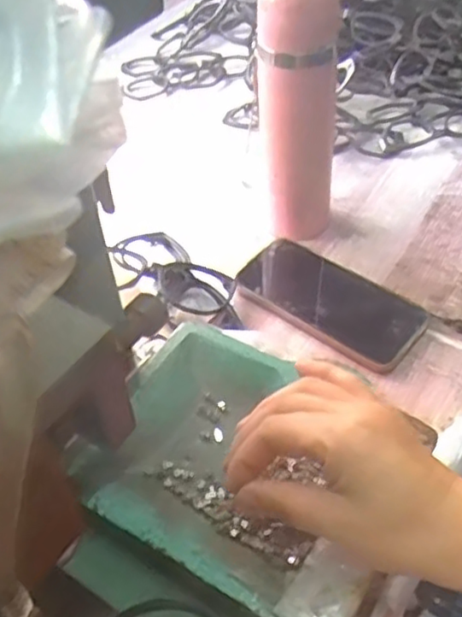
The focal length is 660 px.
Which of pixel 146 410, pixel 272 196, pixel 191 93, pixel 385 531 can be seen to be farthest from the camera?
pixel 191 93

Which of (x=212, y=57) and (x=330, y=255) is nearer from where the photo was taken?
(x=330, y=255)

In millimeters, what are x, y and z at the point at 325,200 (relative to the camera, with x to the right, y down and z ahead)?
(86, -99, 596)

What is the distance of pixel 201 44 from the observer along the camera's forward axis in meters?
0.919

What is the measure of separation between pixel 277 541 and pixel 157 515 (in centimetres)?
6.8

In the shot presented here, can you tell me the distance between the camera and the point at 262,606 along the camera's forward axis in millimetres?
336

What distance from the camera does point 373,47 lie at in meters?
0.816

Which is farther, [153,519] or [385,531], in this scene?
[153,519]

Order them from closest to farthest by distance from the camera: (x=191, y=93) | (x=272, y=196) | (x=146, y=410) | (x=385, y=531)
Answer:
1. (x=385, y=531)
2. (x=146, y=410)
3. (x=272, y=196)
4. (x=191, y=93)

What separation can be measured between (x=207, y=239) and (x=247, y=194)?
0.268 feet

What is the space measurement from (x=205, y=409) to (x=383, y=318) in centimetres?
18.3

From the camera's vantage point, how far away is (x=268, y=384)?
1.444 ft

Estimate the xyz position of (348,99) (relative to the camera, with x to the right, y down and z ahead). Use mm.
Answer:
(140, -247, 769)

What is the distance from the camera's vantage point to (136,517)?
1.226 ft

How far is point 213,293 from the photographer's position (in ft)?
1.875

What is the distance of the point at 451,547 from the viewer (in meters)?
0.300

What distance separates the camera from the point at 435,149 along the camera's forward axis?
71.5 centimetres

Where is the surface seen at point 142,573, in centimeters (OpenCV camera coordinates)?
(-5.0, 15.0, 38.0)

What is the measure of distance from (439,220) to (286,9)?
0.869ft

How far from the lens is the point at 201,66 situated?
0.868 m

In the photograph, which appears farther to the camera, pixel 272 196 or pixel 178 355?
pixel 272 196

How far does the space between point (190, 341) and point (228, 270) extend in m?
0.237

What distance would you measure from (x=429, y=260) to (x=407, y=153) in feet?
0.529
